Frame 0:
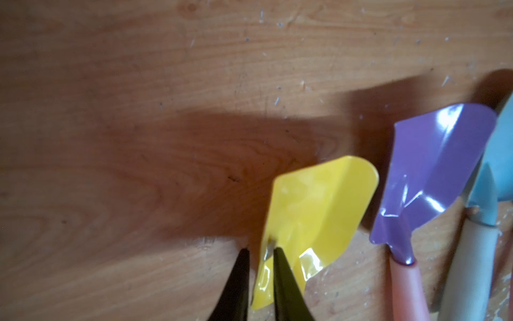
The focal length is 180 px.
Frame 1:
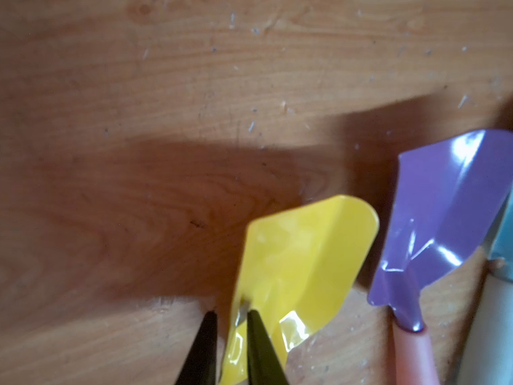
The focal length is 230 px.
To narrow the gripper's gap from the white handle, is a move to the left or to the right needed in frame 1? right
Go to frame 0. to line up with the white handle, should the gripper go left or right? right
